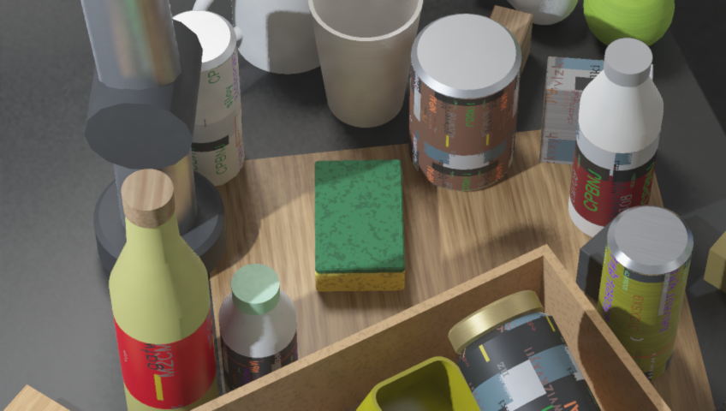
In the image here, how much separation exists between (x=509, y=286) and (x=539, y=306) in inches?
3.83

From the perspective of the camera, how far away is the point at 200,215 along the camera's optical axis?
160.1 cm

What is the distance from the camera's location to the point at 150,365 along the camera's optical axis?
1.464 metres

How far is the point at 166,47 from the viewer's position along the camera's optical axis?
1444 mm

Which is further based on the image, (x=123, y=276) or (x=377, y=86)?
(x=377, y=86)

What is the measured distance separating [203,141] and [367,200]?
0.118 meters

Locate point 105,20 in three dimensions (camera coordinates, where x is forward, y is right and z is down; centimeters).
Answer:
(140.9, -15.2, -10.9)

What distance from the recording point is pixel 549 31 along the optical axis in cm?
174.4

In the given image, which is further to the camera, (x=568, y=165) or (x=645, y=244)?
(x=568, y=165)

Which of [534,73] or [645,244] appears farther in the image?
[534,73]

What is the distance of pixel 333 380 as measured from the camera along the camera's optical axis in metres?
1.512

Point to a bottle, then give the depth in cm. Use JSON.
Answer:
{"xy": [615, 138], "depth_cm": 154.2}

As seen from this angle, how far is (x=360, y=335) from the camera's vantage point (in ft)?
4.906

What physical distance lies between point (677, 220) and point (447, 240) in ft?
0.684

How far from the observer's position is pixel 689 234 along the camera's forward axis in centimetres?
147.1

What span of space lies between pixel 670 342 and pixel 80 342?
389 millimetres

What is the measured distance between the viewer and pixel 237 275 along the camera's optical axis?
1.474 meters

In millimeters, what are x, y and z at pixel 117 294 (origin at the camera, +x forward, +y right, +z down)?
(1429, -147, 53)
